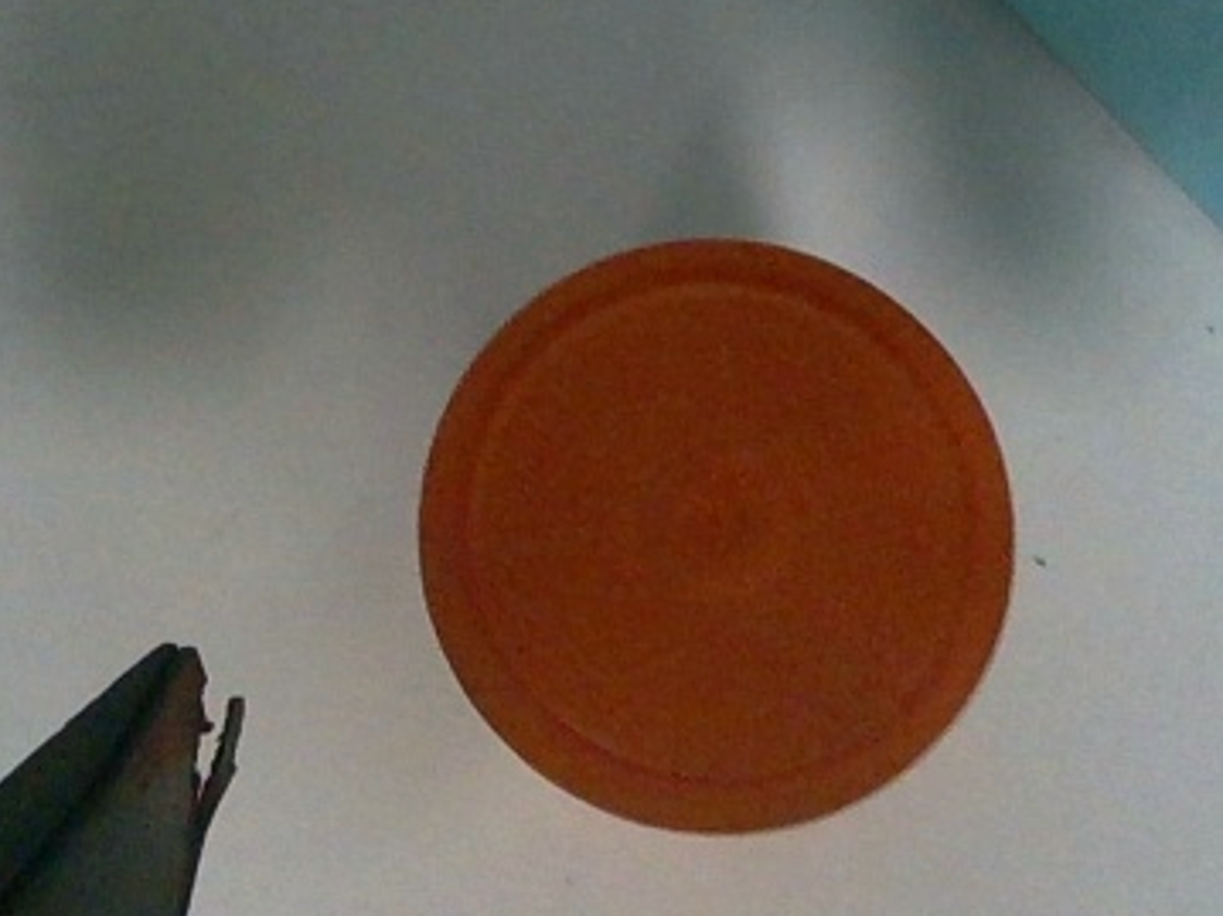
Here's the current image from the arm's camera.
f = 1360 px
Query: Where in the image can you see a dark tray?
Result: No dark tray visible.
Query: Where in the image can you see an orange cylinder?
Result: (720, 529)
